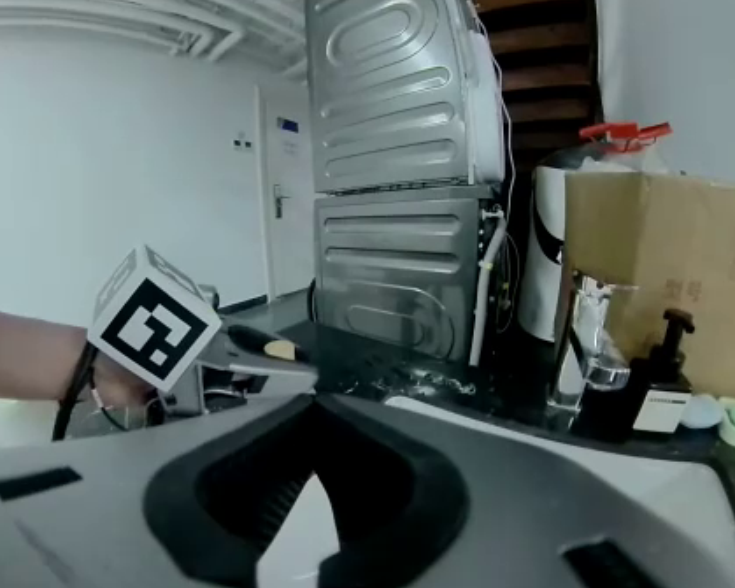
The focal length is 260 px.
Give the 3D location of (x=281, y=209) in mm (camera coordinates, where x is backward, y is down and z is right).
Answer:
(-2390, -822, -826)

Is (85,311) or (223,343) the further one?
(85,311)

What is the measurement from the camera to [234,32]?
3.841ft

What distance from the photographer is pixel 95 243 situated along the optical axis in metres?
1.100

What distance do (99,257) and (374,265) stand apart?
1.744 m

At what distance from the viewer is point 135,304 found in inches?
4.78

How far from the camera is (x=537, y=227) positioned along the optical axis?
3.729 feet

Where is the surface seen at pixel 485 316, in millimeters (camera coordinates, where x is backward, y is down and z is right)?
(-658, 60, 294)

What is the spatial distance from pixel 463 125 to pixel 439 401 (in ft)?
1.888

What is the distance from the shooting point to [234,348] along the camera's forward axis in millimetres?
201

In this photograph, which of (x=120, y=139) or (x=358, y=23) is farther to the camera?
(x=120, y=139)

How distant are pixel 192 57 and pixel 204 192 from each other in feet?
3.763

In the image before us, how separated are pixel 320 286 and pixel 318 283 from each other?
0.045 ft

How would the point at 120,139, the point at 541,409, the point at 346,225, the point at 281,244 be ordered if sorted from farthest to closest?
1. the point at 281,244
2. the point at 120,139
3. the point at 346,225
4. the point at 541,409

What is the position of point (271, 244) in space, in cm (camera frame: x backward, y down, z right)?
(-236.4, -46.2, -91.3)

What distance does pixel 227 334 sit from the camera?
0.220m

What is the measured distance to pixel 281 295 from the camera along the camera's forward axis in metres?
2.588

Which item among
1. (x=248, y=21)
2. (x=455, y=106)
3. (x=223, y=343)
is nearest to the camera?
(x=223, y=343)

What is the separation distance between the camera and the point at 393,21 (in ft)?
1.659

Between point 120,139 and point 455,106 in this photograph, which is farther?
point 120,139

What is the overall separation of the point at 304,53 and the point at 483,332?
2775 mm

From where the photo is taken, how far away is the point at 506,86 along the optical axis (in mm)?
1372

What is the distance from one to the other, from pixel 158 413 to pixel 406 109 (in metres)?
0.757
